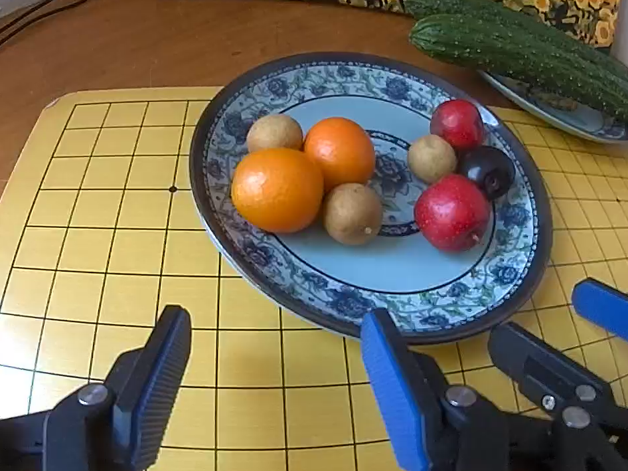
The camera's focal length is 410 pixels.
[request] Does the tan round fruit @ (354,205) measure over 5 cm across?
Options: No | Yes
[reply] No
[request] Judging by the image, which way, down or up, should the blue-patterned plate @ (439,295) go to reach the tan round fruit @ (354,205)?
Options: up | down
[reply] up
